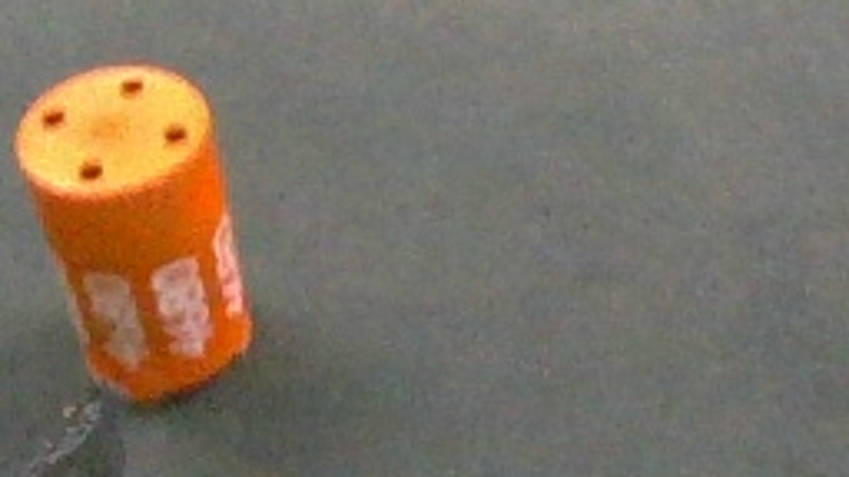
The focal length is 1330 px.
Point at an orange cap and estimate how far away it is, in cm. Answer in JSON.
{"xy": [117, 144], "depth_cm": 30.7}
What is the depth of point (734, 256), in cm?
39.4
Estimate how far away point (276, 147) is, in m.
0.43
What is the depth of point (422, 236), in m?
0.40
